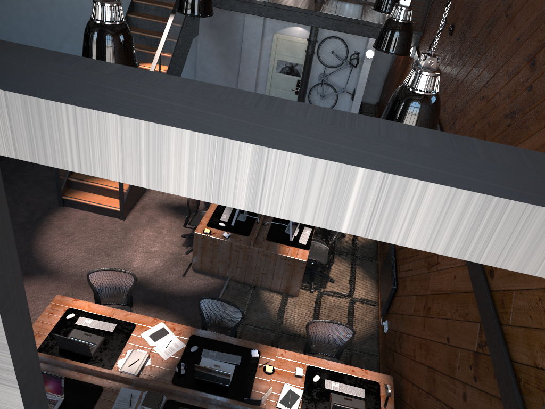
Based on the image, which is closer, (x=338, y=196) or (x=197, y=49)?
(x=338, y=196)

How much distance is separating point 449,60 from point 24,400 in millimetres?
6990

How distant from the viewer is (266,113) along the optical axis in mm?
399

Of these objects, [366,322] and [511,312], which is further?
[366,322]

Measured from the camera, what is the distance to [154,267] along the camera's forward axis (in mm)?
7399

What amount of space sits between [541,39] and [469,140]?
4.04 m

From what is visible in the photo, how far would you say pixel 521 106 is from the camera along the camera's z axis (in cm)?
381

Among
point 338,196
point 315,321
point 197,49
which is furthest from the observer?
point 197,49

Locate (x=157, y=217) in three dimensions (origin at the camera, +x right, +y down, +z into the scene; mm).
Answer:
(-2063, 224, 8452)

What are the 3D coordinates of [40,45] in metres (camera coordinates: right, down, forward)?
(-6.41, -4.38, 13.02)

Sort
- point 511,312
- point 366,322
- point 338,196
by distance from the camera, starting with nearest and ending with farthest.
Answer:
point 338,196 < point 511,312 < point 366,322

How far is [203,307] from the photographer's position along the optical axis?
18.6ft

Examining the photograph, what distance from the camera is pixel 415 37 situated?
9.54 metres

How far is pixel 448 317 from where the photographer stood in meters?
4.39

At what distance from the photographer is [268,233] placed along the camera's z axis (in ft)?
24.0

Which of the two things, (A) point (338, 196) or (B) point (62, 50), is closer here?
(A) point (338, 196)

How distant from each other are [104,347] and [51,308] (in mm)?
886

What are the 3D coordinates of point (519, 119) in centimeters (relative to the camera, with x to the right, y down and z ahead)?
(200, -69, 381)

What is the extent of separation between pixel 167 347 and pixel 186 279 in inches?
79.2

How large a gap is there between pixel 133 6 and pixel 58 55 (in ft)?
32.8

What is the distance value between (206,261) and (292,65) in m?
6.33

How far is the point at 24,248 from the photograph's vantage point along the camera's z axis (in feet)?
24.0

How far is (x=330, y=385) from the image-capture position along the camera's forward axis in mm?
5195
